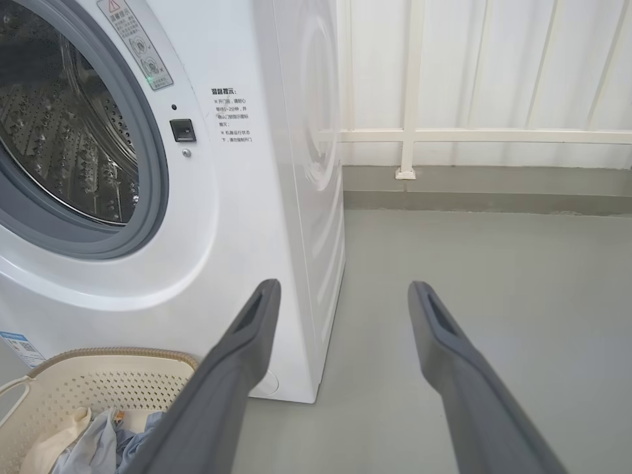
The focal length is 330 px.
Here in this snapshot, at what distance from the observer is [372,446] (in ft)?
1.56

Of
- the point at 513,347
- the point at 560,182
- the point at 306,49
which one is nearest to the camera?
the point at 306,49

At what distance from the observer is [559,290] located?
2.331ft

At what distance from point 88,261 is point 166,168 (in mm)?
215

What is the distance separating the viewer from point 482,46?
915 millimetres

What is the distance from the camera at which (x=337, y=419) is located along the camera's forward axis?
1.696 ft

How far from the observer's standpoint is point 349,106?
3.504 feet

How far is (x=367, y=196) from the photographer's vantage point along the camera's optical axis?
3.578ft

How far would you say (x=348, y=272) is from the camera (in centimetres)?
84.0

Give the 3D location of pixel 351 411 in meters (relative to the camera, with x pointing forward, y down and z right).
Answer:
(0.526, 0.284, 0.057)

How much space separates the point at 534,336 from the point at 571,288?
204 millimetres

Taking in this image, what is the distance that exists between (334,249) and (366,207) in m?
0.52

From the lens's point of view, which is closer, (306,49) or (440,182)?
(306,49)

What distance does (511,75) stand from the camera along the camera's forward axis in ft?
3.12

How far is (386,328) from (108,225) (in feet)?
1.71

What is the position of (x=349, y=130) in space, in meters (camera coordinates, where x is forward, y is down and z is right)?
(1.056, -0.346, 0.107)

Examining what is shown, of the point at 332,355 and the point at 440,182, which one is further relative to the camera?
the point at 440,182

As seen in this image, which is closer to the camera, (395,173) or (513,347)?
(513,347)

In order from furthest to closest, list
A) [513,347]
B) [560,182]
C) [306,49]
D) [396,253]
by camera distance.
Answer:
[560,182] → [396,253] → [513,347] → [306,49]

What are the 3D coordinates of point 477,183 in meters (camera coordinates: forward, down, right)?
(1.075, -0.182, 0.547)

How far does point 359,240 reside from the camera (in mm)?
966

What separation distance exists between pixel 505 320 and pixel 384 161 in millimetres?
701

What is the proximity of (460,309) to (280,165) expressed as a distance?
558mm
